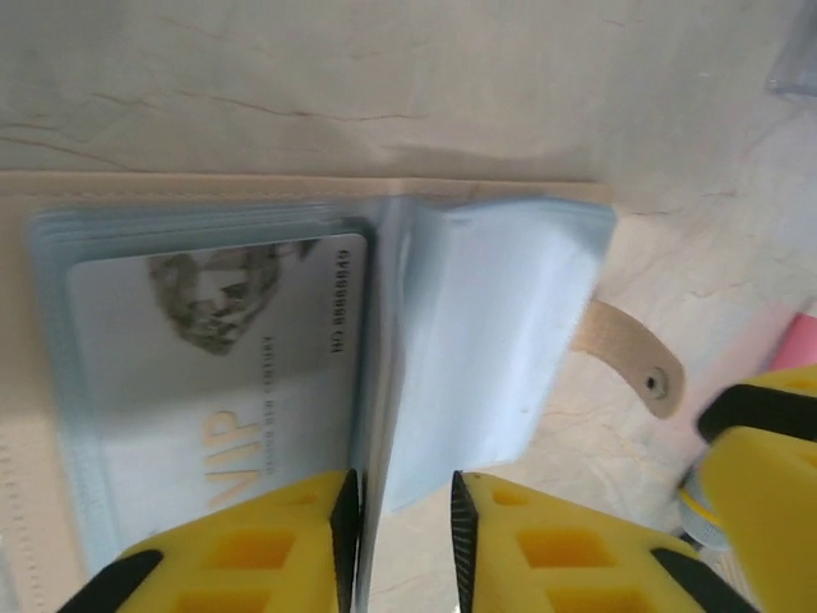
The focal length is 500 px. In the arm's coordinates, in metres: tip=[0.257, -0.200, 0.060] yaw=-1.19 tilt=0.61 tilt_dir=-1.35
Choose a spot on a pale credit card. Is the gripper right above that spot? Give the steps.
Pale credit card: pixel (220, 351)
Where the gripper would land: (315, 389)
Gap right in the image ≈ -0.019 m
Gap up in the image ≈ 0.019 m
Image right, in the arm's axes = (cos(yaw), sin(yaw)) = (cos(-1.19), sin(-1.19)) = (0.372, -0.928)
Image up, in the arm's axes = (-sin(yaw), cos(yaw)) = (0.928, 0.372)
Move = gap right * image right + gap up * image up = -0.019 * (0.372, -0.928) + 0.019 * (0.928, 0.372) = (0.011, 0.025) m
Goal = tip + move = (0.257, -0.200) + (0.011, 0.025) = (0.268, -0.175) m
Length of the move = sqrt(0.011^2 + 0.025^2) = 0.027 m
Lined up (within 0.02 m)? 0.027 >= 0.02, so no
